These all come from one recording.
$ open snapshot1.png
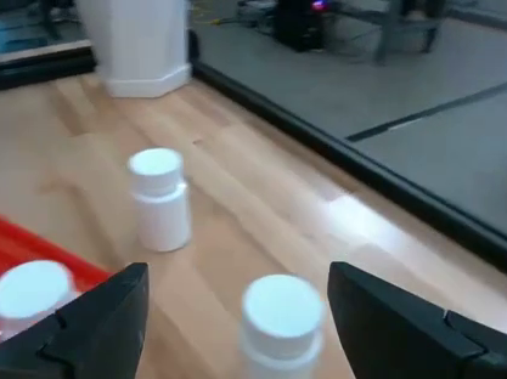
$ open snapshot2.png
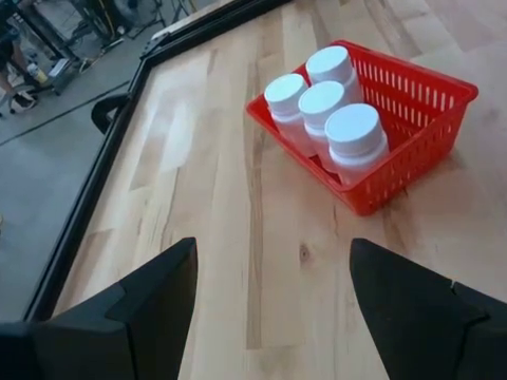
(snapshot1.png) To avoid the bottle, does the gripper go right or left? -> right
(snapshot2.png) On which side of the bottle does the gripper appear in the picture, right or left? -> left
